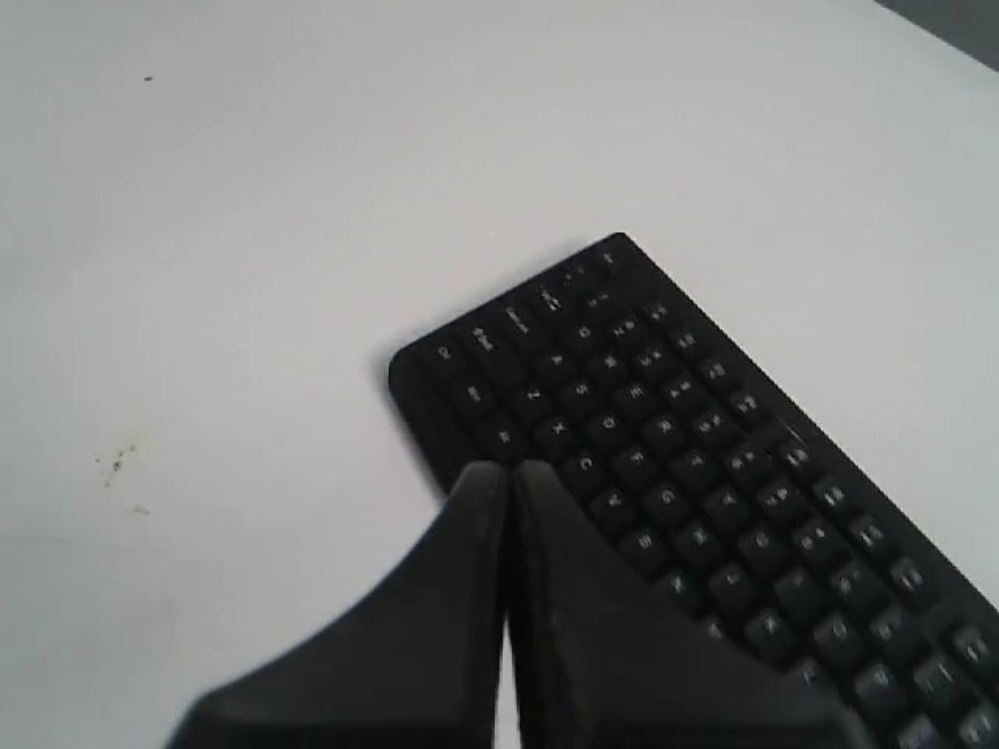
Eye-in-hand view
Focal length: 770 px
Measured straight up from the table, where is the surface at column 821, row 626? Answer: Its height is 1.9cm.
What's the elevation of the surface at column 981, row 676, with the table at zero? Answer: It's 2.0cm up.
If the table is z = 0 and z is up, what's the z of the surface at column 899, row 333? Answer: It's 0.0cm up.
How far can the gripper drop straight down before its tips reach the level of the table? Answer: I'd estimate 18.7cm.
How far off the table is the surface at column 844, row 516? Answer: It's 2.1cm up.
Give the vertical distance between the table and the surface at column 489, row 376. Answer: Its height is 1.8cm.
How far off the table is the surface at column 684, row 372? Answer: Its height is 1.8cm.
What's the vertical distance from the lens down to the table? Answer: The camera is at 30.5cm.
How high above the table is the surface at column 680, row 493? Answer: It's 1.9cm up.
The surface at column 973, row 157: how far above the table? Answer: Its height is 0.0cm.
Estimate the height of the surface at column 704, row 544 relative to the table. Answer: It's 2.0cm up.
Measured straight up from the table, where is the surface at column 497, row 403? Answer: Its height is 1.7cm.
